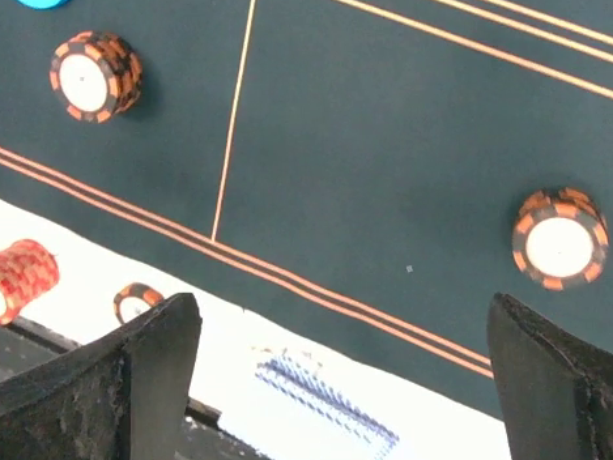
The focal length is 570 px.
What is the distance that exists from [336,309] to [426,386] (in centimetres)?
6.9

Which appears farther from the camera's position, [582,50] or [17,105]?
[17,105]

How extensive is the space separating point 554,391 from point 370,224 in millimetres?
204

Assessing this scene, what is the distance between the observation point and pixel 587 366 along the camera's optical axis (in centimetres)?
8.8

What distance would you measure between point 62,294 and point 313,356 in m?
0.189

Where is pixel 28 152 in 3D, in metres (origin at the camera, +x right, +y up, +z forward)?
(-0.170, 0.048, 0.366)

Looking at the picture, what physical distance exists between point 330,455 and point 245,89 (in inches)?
8.81

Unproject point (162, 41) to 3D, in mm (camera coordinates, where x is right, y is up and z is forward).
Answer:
(-72, 96, 295)

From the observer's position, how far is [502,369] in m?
0.127

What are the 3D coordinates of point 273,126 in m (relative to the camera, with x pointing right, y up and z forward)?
(-0.016, 0.053, 0.291)

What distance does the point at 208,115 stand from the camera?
0.995 feet

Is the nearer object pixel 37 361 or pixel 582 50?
pixel 582 50

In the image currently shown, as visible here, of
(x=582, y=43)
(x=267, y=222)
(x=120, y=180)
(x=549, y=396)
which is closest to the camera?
(x=549, y=396)

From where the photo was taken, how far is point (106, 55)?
289mm

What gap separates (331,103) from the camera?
273mm

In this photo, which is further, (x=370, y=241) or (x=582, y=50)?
(x=370, y=241)

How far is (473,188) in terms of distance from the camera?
263mm

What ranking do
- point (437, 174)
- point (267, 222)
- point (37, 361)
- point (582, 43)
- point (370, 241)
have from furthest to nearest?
point (37, 361)
point (267, 222)
point (370, 241)
point (437, 174)
point (582, 43)

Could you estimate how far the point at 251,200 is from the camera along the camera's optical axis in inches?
12.42

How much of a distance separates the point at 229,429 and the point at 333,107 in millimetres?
223

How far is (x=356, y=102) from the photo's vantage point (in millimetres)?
268

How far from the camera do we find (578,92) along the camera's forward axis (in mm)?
227

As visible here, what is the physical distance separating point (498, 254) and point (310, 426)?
0.160 meters
